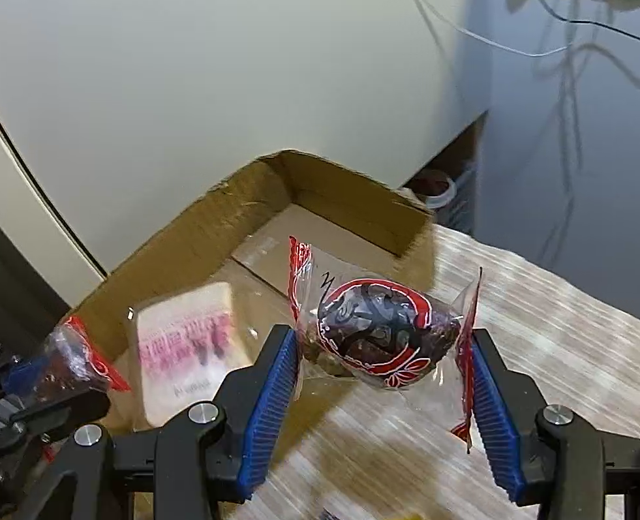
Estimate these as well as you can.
### Is the camera closer to the surface at [80, 133] than to the box at [269, 188]?
A) No
B) Yes
B)

### Looking at this photo, what's the depth of the surface at [184, 261]?
A) 317 mm
B) 190 mm
C) 530 mm
A)

### the depth at the surface at [489, 81]?
A) 197 mm
B) 595 mm
C) 342 mm
B)

### What depth does the camera see the surface at [251, 394] at?
A) 235 mm
B) 51 mm
C) 85 mm
D) 141 mm
C)

### Looking at this photo, what's the depth of the surface at [162, 76]?
A) 146 mm
B) 268 mm
B)

### Is the surface at [257, 111] more distant from the camera than 700 mm?
A) No
B) Yes
A)

### Checking: how far is the surface at [315, 161] from my camera right now?
A) 307 mm
B) 74 mm
C) 151 mm
A)

